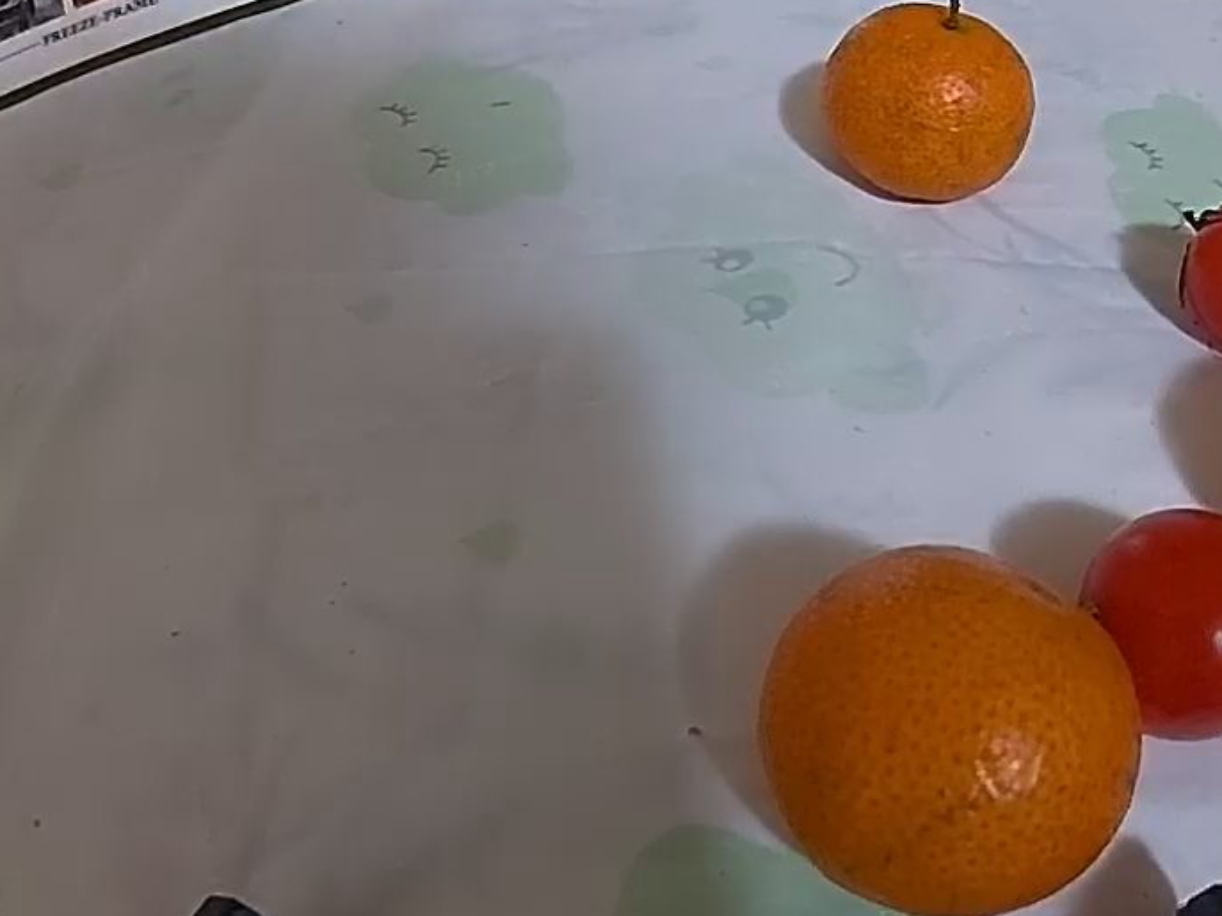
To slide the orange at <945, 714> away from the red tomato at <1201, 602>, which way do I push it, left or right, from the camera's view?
Left
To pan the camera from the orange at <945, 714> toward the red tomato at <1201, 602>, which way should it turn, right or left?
Right
